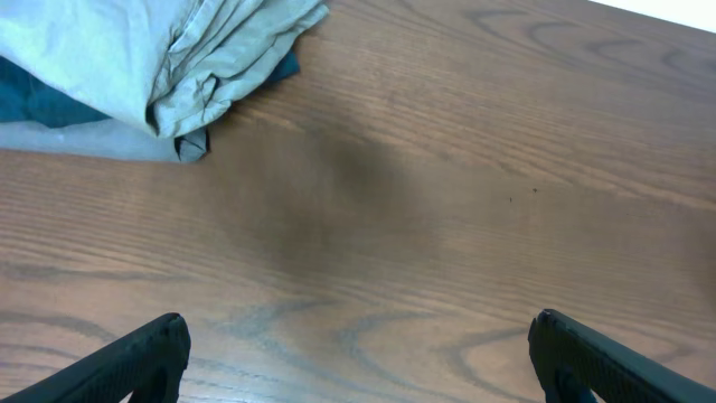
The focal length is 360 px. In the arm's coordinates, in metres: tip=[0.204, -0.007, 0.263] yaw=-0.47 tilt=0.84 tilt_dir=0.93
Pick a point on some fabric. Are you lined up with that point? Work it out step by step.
Fabric: pixel (182, 54)
Going straight down, the gripper lands at: (305, 338)
Offset right in the picture ~ -0.127 m
Offset up in the picture ~ 0.230 m
Picture right, in the arm's axes = (cos(yaw), sin(yaw)) = (cos(-0.47), sin(-0.47)) = (0.892, -0.453)
Picture up, in the arm's axes = (-sin(yaw), cos(yaw)) = (0.453, 0.892)
Move = offset right * picture right + offset up * picture up = -0.127 * (0.892, -0.453) + 0.230 * (0.453, 0.892) = (-0.009, 0.263) m
New position = tip + move = (0.204, -0.007) + (-0.009, 0.263) = (0.195, 0.256) m
Distance to move = sqrt((-0.009)**2 + 0.263**2) = 0.263 m
Lined up (within 0.02 m)? 0.263 >= 0.02, so no
